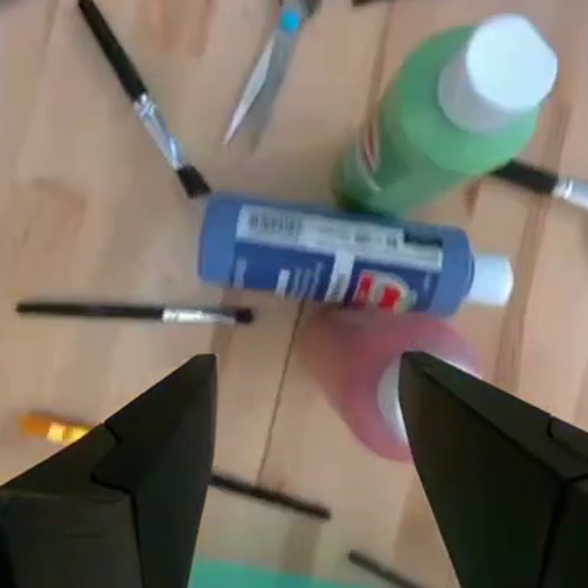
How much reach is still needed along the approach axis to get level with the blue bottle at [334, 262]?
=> 15.2 centimeters
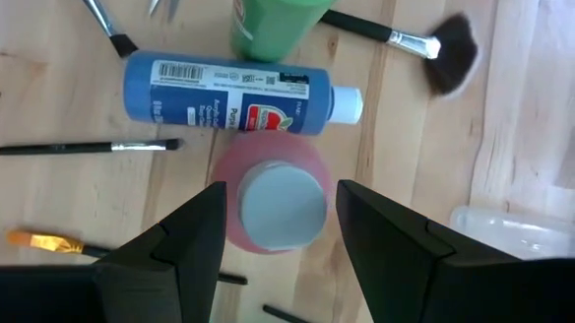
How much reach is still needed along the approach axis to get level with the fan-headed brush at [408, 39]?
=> 18.0 centimeters
